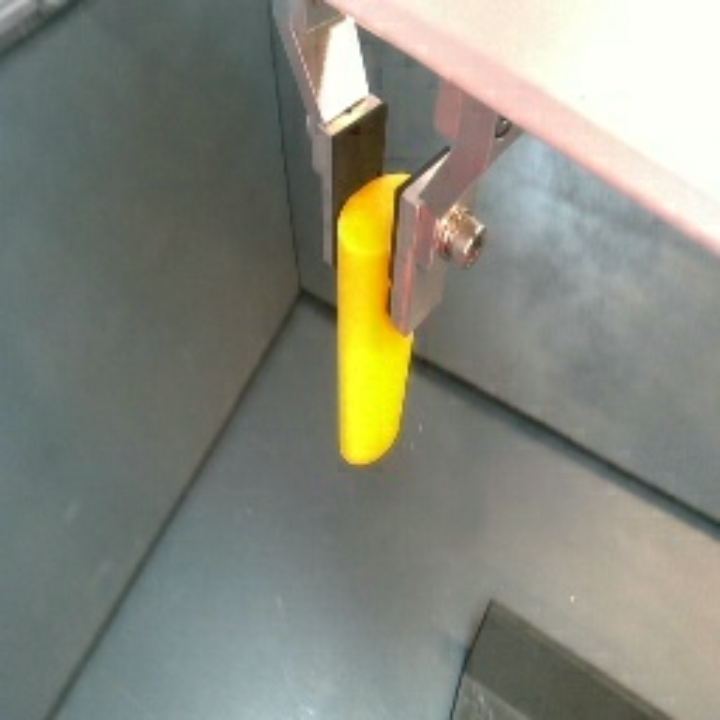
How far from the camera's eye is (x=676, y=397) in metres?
0.306

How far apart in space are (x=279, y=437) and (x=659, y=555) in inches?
11.00

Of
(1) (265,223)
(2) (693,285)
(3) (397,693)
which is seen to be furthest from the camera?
(1) (265,223)

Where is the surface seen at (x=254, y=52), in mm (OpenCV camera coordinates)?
(-78, -188, 351)

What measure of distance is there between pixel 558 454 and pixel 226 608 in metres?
0.255

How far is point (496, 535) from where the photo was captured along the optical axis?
1.016 ft

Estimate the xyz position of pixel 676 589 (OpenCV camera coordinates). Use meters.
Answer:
(0.221, 0.116, 0.297)

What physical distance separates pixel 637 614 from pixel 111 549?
34.5 cm

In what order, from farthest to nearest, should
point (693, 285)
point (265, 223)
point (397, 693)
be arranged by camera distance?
point (265, 223) > point (693, 285) > point (397, 693)

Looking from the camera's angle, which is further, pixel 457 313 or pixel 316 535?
pixel 457 313

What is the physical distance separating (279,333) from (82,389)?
6.06 inches

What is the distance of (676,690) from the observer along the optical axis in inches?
10.73

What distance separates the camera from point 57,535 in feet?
0.846

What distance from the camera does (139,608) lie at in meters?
0.284

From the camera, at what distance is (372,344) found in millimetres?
162

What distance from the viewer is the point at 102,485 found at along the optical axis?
0.275m

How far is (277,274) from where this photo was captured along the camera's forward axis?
37.1cm

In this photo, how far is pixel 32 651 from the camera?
24.9 centimetres

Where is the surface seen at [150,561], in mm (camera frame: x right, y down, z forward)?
(-136, 101, 297)

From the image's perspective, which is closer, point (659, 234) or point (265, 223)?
point (659, 234)

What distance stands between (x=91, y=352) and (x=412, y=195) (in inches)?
9.48

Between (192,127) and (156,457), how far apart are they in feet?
0.583
